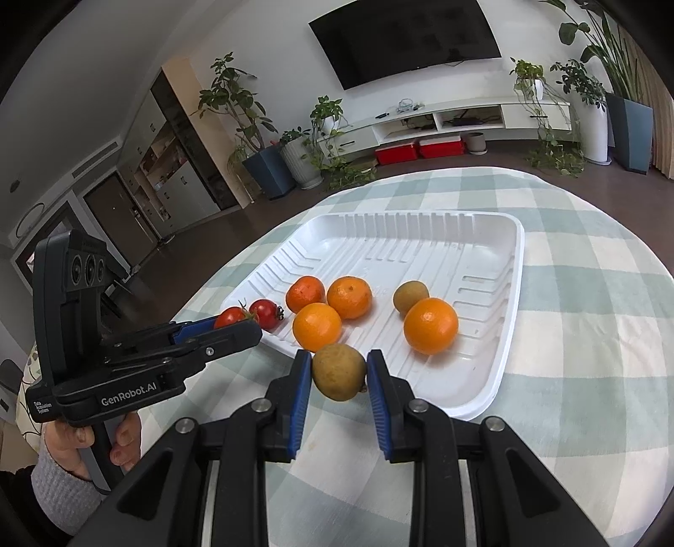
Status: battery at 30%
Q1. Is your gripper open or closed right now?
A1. Partly closed, around a round fruit

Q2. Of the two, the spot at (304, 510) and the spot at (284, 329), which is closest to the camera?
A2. the spot at (304, 510)

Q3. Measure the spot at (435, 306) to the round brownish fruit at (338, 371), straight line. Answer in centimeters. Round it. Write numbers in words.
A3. eight centimetres

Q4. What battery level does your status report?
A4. 30%

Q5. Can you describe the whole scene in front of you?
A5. A round table with a green and white checked cloth holds a white plastic tray with orange and brownish fruit, while two grippers are at work, one of them hand-held and near some small tomatoes. Behind the table is a living area with a wall-mounted TV, a low white cabinet and several potted plants.

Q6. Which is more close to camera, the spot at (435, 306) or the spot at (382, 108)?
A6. the spot at (435, 306)

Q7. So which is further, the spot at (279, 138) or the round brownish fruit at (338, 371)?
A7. the spot at (279, 138)

